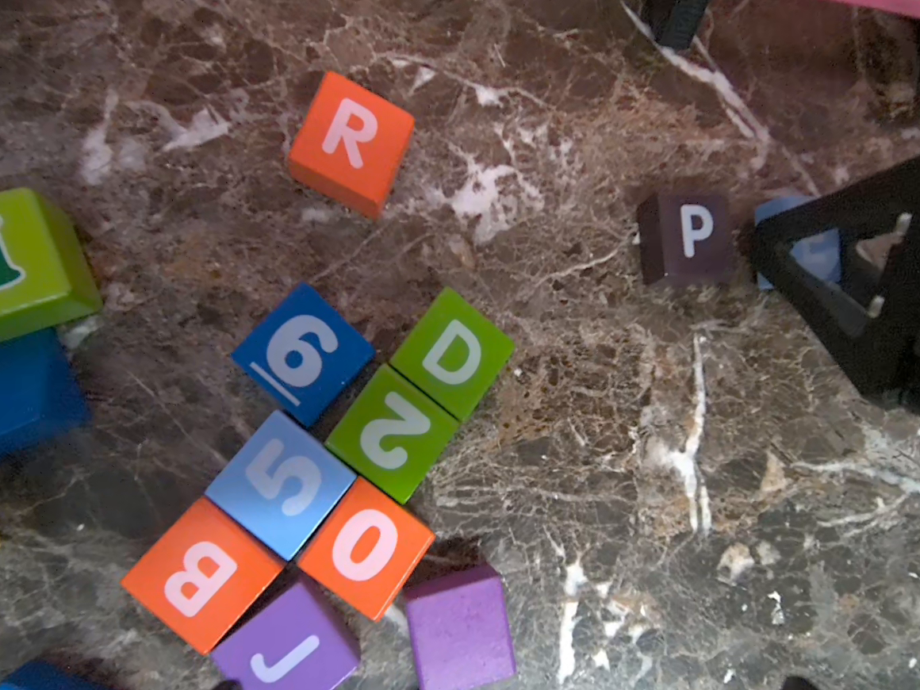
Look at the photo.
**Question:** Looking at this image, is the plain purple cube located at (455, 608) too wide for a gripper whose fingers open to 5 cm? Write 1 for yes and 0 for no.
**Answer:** 0

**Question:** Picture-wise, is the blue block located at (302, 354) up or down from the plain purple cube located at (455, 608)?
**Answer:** up

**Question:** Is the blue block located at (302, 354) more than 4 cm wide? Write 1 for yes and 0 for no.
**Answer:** 0

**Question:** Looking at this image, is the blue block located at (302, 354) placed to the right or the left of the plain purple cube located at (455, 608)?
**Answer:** left

